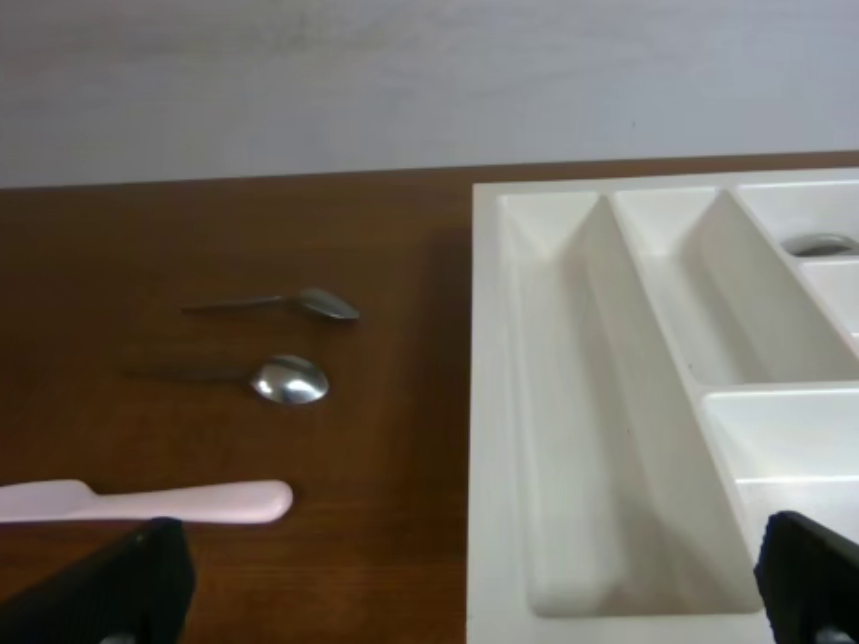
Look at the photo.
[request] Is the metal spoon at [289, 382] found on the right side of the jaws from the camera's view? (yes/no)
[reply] No.
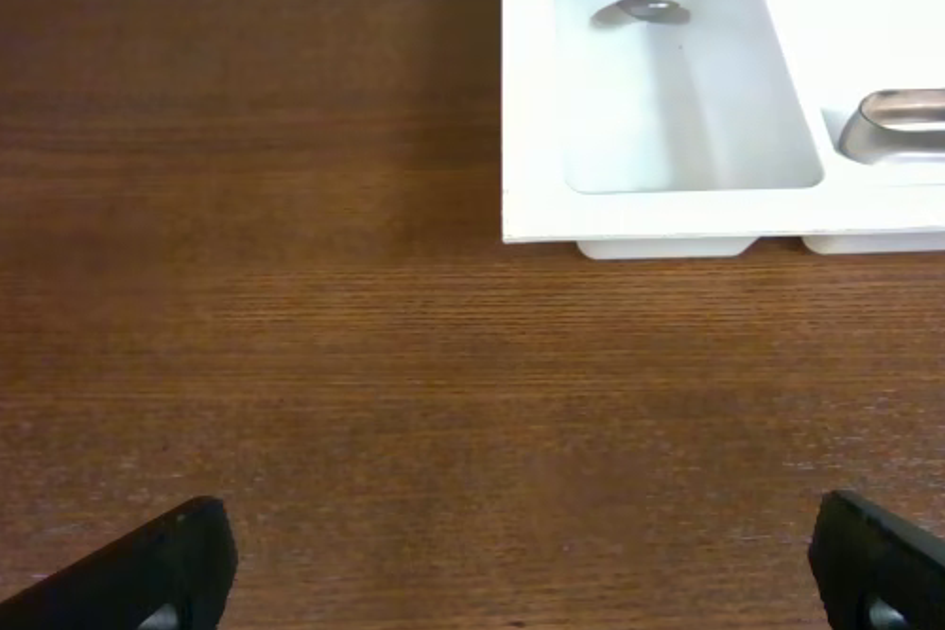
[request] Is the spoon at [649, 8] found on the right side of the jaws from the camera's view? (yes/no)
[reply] Yes.
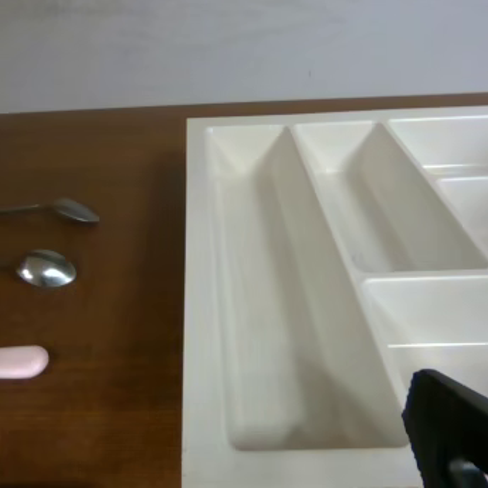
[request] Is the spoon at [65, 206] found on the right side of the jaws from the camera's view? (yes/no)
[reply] No.
